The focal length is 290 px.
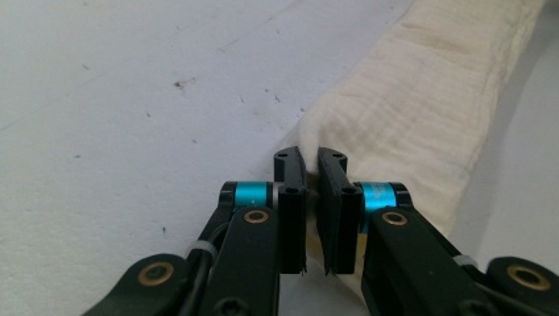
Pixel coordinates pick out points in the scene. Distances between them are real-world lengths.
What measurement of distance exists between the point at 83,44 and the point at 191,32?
68 mm

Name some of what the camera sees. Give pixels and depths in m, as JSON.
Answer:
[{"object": "cloth", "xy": [422, 99], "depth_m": 0.170}]

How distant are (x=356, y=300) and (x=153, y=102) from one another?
14.3cm

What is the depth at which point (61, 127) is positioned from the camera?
145mm

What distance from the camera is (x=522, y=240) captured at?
137 millimetres

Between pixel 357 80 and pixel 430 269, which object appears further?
pixel 357 80

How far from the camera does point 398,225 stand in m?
0.069

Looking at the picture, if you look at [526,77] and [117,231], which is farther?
[526,77]

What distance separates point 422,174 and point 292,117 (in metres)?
0.074

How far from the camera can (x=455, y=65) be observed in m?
0.192

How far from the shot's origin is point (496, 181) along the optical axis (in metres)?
0.154

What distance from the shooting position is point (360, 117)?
15.4cm

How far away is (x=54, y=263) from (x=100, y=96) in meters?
0.090

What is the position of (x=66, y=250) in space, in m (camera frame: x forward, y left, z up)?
(0.113, 0.085, -0.037)

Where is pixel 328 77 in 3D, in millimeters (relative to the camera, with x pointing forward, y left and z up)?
(187, -32, 53)

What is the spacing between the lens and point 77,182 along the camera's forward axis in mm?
129

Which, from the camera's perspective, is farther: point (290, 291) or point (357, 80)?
point (357, 80)

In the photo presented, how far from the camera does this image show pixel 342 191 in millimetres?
79
